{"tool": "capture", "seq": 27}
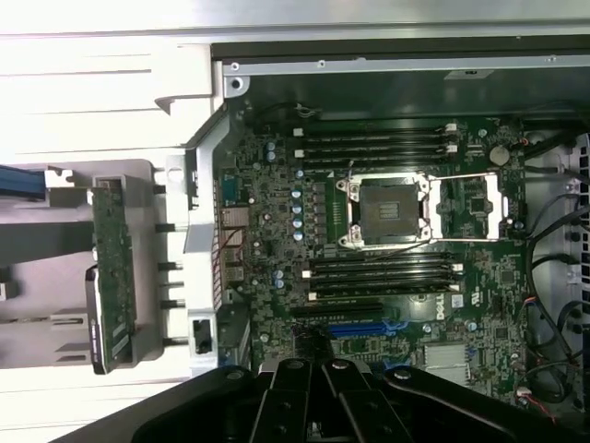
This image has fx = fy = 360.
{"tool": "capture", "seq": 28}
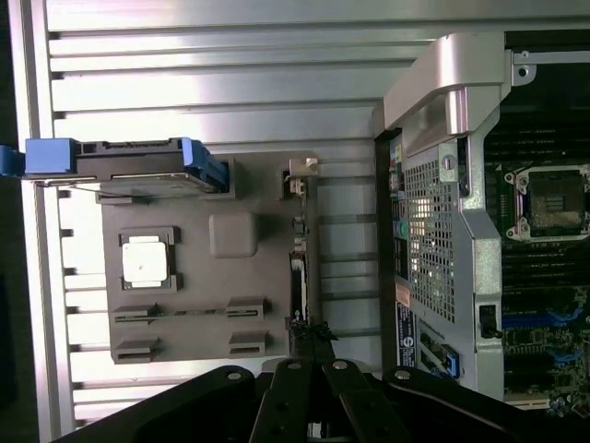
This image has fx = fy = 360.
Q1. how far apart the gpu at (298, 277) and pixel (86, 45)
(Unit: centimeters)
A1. My estimate is 32.1 cm.

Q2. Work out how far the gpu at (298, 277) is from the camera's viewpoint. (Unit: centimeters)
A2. It's 29.6 cm away.

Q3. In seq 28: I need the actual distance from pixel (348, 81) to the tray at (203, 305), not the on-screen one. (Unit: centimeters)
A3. Best guess: 27.4 cm.

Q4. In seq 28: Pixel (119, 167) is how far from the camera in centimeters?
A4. Around 21.7 cm.

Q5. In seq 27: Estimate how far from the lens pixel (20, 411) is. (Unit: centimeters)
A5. Depth: 37.5 cm.

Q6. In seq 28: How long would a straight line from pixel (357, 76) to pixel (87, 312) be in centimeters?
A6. Around 37.1 cm, point to point.

